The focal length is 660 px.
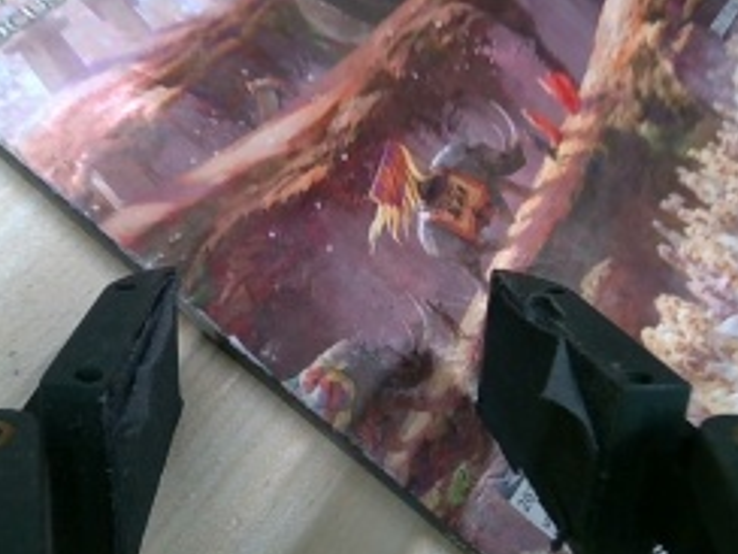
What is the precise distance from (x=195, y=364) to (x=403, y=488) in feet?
0.13

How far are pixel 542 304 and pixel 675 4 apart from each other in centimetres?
12.2

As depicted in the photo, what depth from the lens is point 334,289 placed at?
0.12 metres

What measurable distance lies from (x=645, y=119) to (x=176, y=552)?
0.13 m

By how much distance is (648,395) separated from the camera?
0.237ft

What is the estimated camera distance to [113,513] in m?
0.07

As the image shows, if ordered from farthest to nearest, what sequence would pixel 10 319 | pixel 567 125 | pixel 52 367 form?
1. pixel 567 125
2. pixel 10 319
3. pixel 52 367

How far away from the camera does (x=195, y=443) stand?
0.346 ft

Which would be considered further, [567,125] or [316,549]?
[567,125]

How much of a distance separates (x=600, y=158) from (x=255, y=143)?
0.241 ft

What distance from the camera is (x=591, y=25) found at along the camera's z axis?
0.535ft

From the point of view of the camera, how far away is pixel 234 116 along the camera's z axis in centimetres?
12.5

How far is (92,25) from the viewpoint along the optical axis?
0.404 feet

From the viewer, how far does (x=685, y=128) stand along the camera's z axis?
0.16 metres

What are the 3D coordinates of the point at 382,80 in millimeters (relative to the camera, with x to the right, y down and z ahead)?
(2, -41, 138)

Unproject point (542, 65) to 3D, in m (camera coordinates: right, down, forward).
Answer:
(0.038, -0.047, 0.153)

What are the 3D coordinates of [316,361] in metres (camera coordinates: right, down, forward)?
(-0.009, 0.014, 0.111)

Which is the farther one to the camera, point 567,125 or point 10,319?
point 567,125

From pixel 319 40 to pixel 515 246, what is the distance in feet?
0.19

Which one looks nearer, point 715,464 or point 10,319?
point 715,464

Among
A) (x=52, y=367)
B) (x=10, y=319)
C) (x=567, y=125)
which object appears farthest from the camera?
(x=567, y=125)

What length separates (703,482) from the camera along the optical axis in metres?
0.07

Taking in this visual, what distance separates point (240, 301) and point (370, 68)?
5.9 centimetres
